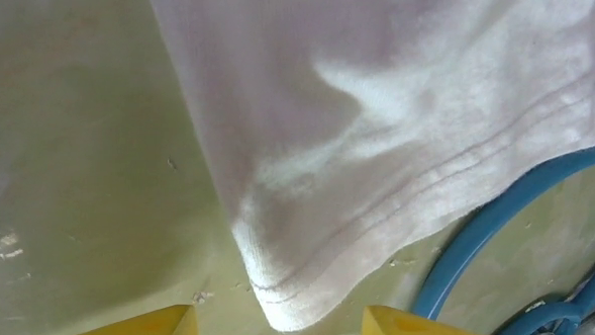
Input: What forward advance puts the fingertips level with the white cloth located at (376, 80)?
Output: ~0.026 metres.
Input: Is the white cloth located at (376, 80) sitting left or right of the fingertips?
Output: Right.
